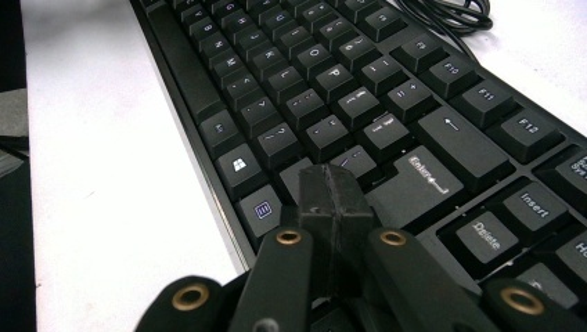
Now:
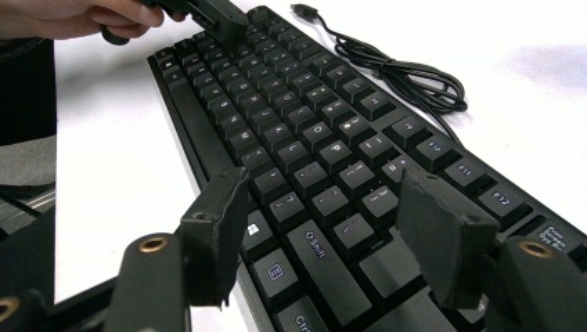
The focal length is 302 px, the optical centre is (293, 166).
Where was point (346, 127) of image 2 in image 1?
[348, 49]
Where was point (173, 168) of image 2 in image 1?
[155, 103]
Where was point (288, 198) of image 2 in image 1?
[279, 130]
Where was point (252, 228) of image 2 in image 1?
[238, 164]
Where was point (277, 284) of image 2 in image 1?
[265, 223]
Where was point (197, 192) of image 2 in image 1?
[181, 129]
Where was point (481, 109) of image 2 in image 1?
[507, 29]
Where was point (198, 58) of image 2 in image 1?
out of view
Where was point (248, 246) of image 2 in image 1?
[234, 183]
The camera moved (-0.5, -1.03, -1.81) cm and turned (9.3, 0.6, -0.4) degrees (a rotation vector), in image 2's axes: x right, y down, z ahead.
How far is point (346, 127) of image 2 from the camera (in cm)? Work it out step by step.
Match in image 1: (348, 49)
Lens distortion: small
With the camera's turn undone = (348, 49) rotated by (-9.3, -0.6, 0.4) degrees = (343, 103)
Shift in y = 103 − 127 = -24 px
Pixels from centre = 103 − 166 = -63 px
Depth = (focal length × move down − pixels from centre × move ahead) / shift = (302 × (-1.03) − (-63) × (-1.81)) / (-24) = (-311.06 − 114.03) / (-24) = -425.09 / (-24) = 17.7 cm
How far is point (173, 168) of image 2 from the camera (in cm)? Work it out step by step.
Match in image 1: (155, 103)
Lens distortion: small
With the camera's turn undone = (155, 103) rotated by (-9.3, -0.6, 0.4) degrees = (154, 152)
Shift in x = 154 − 173 = -19 px
Pixels from centre = 154 − 293 = -139 px
Depth = (focal length × move right − pixels from centre × move ahead) / shift = (302 × (-0.5) − (-139) × (-1.81)) / (-19) = (-151 − 251.59) / (-19) = -402.59 / (-19) = 21.2 cm
